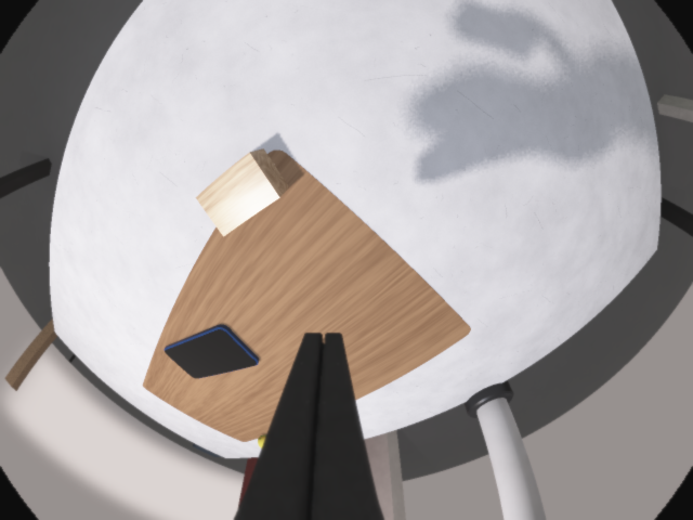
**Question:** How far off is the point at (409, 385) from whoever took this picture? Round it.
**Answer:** 31 centimeters.

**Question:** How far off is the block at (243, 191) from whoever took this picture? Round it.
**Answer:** 16 centimeters.

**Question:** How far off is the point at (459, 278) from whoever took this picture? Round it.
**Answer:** 23 centimeters.

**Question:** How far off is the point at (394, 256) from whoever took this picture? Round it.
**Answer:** 21 centimeters.

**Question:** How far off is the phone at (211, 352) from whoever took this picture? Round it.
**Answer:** 27 centimeters.

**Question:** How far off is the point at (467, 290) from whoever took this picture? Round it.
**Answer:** 23 centimeters.

